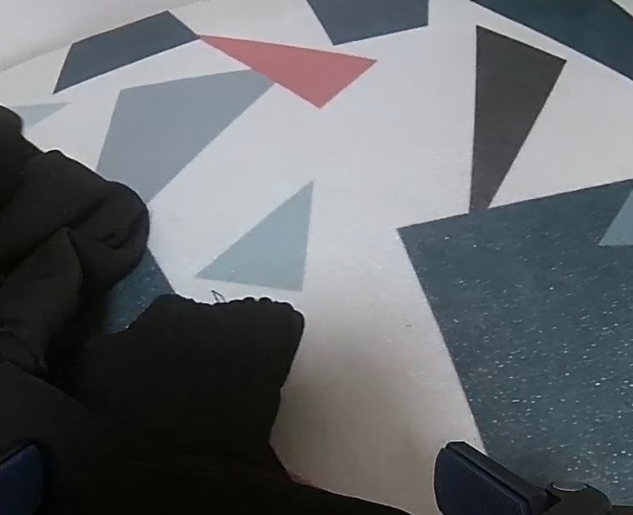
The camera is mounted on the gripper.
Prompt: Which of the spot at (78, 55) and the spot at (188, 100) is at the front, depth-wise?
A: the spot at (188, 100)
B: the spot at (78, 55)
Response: A

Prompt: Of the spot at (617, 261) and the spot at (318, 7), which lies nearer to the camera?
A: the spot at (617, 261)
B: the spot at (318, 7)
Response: A

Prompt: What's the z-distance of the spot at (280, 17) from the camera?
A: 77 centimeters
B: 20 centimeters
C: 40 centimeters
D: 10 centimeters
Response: C

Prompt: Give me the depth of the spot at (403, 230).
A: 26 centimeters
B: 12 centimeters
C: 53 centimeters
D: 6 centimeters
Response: A

